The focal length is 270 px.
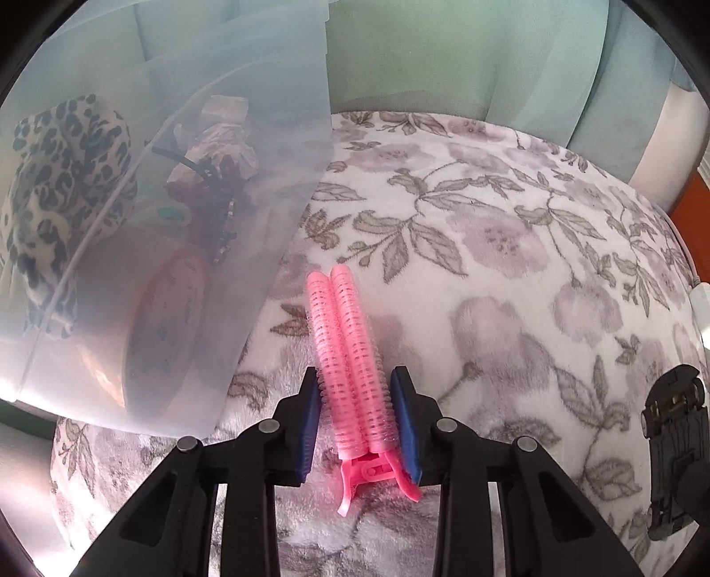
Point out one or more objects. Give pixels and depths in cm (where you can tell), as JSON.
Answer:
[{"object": "leopard-print cloth", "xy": [57, 185]}, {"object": "pink hair clip", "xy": [350, 360], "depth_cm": 10.3}, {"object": "clear plastic container", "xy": [186, 222]}, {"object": "tape roll", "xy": [163, 327], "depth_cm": 7.7}, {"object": "floral blanket", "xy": [509, 266], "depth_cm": 14.6}]

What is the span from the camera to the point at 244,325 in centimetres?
13.4

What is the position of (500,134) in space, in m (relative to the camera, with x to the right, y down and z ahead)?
(0.163, -0.188, 0.223)

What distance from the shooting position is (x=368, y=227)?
0.173 metres

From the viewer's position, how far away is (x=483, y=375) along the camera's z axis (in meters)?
0.116

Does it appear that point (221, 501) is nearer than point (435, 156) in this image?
Yes

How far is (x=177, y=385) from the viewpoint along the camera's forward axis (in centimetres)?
8.7

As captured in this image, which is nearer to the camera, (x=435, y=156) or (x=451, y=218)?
(x=451, y=218)

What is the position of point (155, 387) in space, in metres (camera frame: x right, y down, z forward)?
(-0.071, 0.030, 0.075)

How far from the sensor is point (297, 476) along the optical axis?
64 mm

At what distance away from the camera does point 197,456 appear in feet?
0.197

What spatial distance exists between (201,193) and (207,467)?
9.2 centimetres

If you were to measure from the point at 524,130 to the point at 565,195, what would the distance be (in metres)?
0.102

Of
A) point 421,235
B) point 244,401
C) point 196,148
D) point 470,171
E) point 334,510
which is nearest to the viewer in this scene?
point 196,148

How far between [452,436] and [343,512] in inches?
2.48

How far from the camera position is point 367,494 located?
3.73 inches

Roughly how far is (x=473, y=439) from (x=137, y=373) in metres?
0.108

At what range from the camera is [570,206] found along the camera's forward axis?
17.2 centimetres
